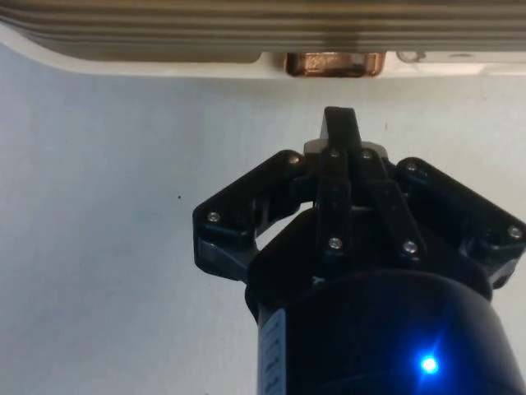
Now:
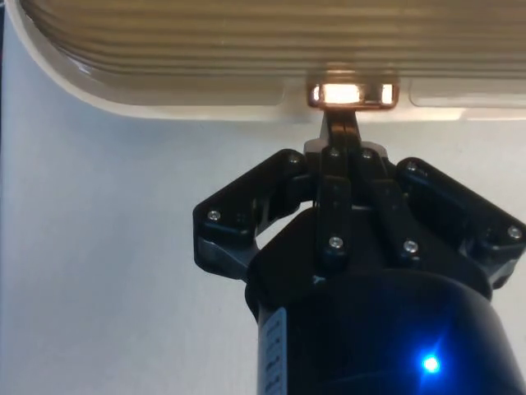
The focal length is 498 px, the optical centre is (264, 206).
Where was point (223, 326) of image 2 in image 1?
[211, 301]
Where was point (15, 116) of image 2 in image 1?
out of view
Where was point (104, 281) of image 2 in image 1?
[76, 253]
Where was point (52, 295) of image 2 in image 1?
[19, 269]
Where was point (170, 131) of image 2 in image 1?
[141, 80]
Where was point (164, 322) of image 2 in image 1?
[146, 297]
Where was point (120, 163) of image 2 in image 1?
[85, 119]
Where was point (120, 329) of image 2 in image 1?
[97, 306]
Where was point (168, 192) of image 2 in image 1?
[143, 153]
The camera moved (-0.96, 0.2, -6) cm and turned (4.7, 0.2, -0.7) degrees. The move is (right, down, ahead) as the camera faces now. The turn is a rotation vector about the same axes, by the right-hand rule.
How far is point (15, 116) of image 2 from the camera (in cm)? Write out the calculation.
In image 1: out of view, so can't triangulate
Depth ≈ 44.9 cm
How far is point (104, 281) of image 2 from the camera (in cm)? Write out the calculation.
In image 1: (76, 253)
Lens distortion: small
Corrected for the turn = (76, 253) rotated by (-4.7, -0.2, 0.7) degrees = (71, 292)
Shift in x = 71 − 104 = -33 px
Pixels from centre = 71 − 264 = -193 px
Depth = (focal length × move right − pixels from centre × move ahead) ÷ shift = (498 × (-0.96) − (-193) × (-6)) ÷ (-33) = (-478.08 − 1158) ÷ (-33) = -1636.08 ÷ (-33) = 49.6 cm
